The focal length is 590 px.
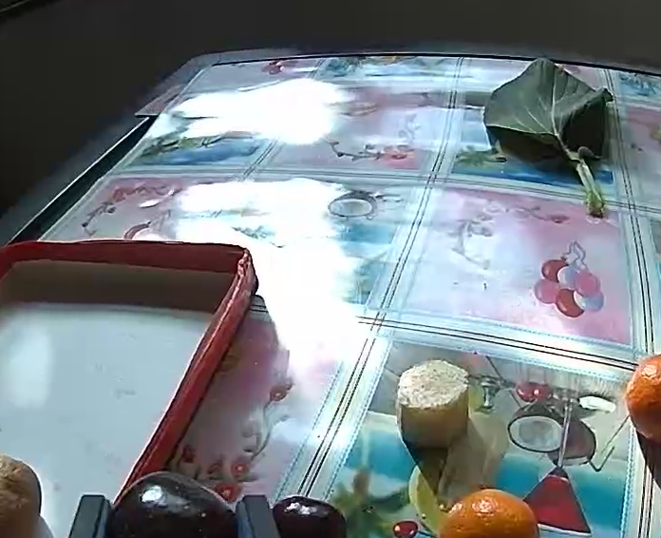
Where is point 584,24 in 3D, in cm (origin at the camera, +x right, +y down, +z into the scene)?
(55.6, -51.5, 106.8)

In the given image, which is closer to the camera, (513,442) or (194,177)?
(513,442)

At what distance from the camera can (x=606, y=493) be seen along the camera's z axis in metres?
0.204

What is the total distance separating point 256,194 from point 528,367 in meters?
0.235

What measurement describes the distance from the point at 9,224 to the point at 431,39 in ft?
3.299

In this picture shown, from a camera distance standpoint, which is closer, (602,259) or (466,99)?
(602,259)

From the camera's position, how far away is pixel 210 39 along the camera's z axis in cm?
131.4

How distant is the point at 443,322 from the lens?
28.8 cm

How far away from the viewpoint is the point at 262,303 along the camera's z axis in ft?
1.049

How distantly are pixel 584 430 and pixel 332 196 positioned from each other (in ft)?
0.758

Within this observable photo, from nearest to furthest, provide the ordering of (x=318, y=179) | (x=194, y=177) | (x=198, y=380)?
(x=198, y=380) < (x=318, y=179) < (x=194, y=177)

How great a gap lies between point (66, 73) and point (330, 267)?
1.421 metres

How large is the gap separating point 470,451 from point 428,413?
0.027 metres

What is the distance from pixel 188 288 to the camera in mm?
330

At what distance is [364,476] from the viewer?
0.226 metres

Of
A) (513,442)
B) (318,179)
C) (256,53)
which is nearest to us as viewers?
(513,442)

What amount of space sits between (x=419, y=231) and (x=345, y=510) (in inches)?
7.32

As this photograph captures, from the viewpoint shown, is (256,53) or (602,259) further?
(256,53)

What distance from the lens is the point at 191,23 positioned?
1298mm

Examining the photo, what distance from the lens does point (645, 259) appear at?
12.16 inches

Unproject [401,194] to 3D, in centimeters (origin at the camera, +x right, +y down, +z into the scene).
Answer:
(4.8, -5.0, 38.9)

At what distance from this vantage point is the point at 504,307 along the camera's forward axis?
0.291m

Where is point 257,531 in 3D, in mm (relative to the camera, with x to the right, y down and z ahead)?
(-12, 48, 99)
